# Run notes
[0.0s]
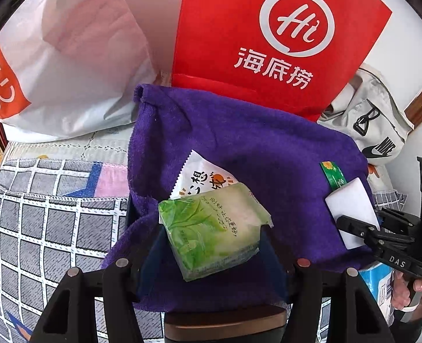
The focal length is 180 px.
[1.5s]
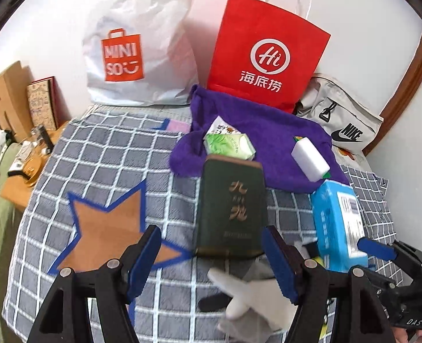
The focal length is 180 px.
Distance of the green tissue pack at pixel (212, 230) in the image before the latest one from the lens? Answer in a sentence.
Measured from the camera, the green tissue pack at pixel (212, 230) in the image before the latest one is 11.1 cm away.

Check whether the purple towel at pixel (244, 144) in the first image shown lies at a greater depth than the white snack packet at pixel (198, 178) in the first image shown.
Yep

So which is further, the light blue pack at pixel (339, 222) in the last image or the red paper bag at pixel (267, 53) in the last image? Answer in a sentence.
As for the light blue pack at pixel (339, 222) in the last image and the red paper bag at pixel (267, 53) in the last image, the farther away is the red paper bag.

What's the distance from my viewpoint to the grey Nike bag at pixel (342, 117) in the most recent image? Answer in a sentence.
From the lens, the grey Nike bag at pixel (342, 117) in the most recent image is about 37.5 cm away.

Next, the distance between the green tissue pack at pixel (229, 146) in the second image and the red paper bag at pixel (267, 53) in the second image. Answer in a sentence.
The real-world distance between the green tissue pack at pixel (229, 146) in the second image and the red paper bag at pixel (267, 53) in the second image is approximately 22.2 cm.

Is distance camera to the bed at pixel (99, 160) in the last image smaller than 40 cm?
Yep

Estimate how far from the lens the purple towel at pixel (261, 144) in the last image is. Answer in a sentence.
Measured from the camera, the purple towel at pixel (261, 144) in the last image is 35.0 cm away.

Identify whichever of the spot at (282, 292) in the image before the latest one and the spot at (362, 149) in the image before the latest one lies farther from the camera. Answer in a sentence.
Comparing the spot at (362, 149) in the image before the latest one and the spot at (282, 292) in the image before the latest one, the more distant object is the spot at (362, 149) in the image before the latest one.

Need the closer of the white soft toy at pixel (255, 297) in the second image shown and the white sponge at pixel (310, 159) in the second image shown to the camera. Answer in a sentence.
Of the two, the white soft toy at pixel (255, 297) in the second image shown and the white sponge at pixel (310, 159) in the second image shown, the one nearest the camera is the white soft toy.

